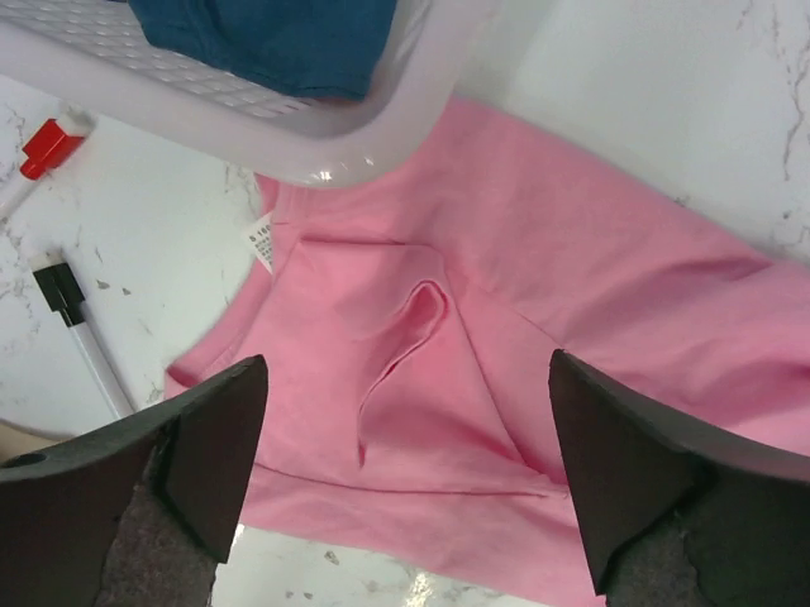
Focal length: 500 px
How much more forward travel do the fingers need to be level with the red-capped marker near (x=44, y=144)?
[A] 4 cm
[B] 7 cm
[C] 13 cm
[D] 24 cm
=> C
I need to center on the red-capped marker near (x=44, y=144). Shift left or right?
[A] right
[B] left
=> B
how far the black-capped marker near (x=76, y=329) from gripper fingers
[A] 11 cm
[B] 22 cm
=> B
